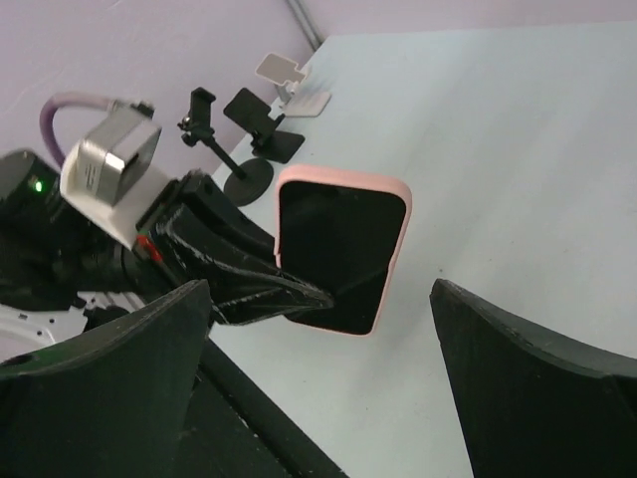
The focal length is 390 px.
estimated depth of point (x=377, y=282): 25.2 cm
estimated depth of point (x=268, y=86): 94.1 cm
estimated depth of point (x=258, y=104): 73.0 cm
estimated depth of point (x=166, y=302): 11.5 cm
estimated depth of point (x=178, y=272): 24.2 cm
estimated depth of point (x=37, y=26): 63.2 cm
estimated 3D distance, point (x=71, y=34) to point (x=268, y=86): 41.0 cm
